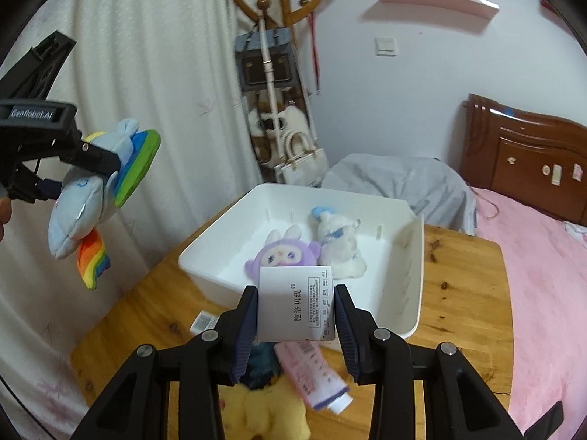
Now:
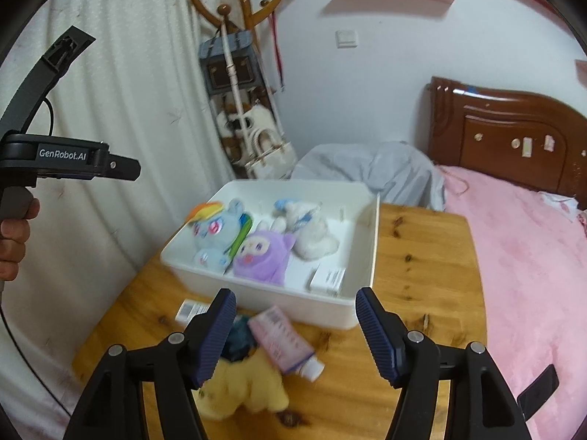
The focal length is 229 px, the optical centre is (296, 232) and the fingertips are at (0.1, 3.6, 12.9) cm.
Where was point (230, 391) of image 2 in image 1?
[249, 422]
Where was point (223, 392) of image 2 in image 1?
[241, 422]
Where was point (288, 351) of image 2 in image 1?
[319, 385]
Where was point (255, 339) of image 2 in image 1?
[281, 366]
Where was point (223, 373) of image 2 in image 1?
[241, 400]
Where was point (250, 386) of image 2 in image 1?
[272, 418]
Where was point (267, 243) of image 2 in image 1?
[299, 253]
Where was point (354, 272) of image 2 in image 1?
[390, 297]
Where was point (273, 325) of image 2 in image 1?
[304, 354]
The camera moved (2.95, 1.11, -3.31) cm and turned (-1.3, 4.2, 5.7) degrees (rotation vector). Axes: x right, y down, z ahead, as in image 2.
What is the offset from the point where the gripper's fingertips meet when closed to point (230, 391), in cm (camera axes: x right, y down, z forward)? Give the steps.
Match in image 1: (249, 422)
Lens distortion: too large to triangulate
Estimated depth ≈ 18.2 cm
Right of the camera ≈ -6.7 cm
Down from the camera ≈ 16.1 cm
Offset = (right, down, depth) - fingertips = (-6.7, 16.1, 18.2) - (0.1, 3.6, 12.9) = (-6.8, 12.5, 5.3) cm
Between the fingers? no
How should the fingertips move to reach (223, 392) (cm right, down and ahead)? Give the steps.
Match in image 1: (241, 422)
Lens distortion: too large to triangulate
Estimated depth ≈ 18.3 cm
Right of the camera ≈ -7.5 cm
Down from the camera ≈ 16.4 cm
Offset = (right, down, depth) - fingertips = (-7.5, 16.4, 18.3) - (0.1, 3.6, 12.9) = (-7.6, 12.8, 5.4) cm
Between the fingers? no
